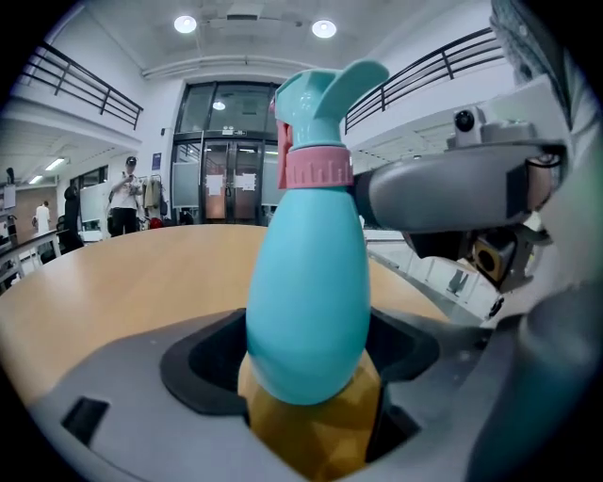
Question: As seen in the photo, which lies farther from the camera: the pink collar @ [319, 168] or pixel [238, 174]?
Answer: Pixel [238, 174].

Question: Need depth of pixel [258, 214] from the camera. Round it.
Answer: 338 cm.

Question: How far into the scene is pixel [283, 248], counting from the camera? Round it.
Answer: 7 cm.

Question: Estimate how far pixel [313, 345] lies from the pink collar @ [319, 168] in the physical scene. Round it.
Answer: 9 cm.

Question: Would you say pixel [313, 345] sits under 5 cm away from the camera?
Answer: No.

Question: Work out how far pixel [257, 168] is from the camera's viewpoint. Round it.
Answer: 314 cm.

